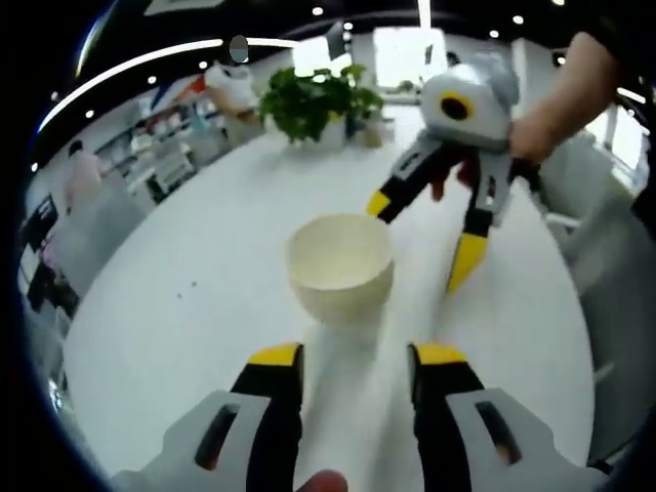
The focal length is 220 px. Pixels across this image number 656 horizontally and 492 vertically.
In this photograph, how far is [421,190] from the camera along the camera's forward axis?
0.659ft

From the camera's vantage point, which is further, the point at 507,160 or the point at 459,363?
the point at 507,160

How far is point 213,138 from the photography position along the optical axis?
2.161m

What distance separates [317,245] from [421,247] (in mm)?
190

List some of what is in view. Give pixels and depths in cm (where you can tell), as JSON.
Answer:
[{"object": "potted plant", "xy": [313, 97], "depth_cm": 45.1}, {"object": "round white table", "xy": [185, 338], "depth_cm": 21.4}, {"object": "cups", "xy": [341, 269]}]

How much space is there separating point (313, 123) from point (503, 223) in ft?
1.751

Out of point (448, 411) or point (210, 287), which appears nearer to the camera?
point (448, 411)

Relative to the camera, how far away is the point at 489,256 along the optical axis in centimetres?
26.8

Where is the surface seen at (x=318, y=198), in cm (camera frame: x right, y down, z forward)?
(-6.5, -10.7, 42.2)

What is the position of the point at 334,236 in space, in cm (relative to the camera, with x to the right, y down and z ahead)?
(-1.1, -1.1, 15.5)

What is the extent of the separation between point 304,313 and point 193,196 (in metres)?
0.632

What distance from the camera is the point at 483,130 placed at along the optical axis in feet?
0.431

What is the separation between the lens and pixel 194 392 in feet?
0.534

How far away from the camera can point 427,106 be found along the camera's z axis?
0.486ft

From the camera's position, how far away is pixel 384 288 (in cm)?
13.8

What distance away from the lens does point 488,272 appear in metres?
0.250

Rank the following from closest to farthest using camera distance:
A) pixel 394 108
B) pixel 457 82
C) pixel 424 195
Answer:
pixel 457 82, pixel 424 195, pixel 394 108

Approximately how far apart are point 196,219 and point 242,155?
0.530m
